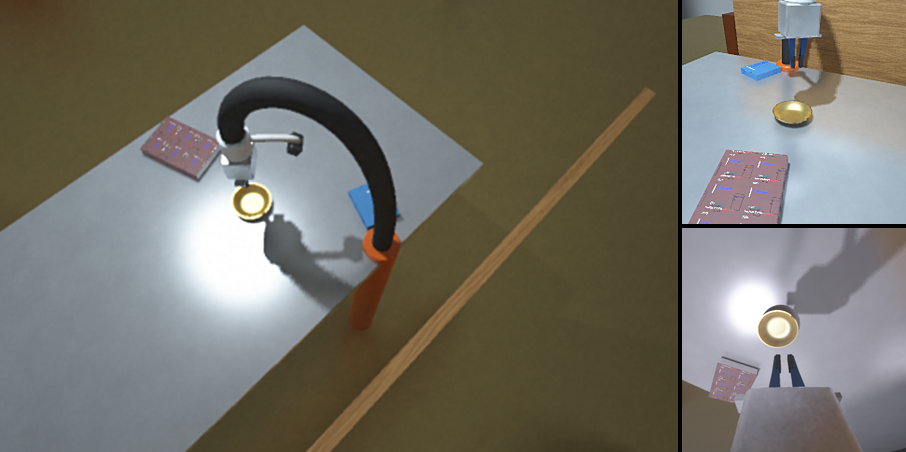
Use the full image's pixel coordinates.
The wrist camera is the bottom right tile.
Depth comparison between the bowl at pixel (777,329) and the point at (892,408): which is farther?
The point at (892,408)
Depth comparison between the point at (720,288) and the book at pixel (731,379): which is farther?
The book at pixel (731,379)
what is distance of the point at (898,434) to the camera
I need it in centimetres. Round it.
71 cm
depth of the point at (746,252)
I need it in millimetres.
198 mm
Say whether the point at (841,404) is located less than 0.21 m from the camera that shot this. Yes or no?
No
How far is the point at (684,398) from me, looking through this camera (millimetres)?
1443 mm
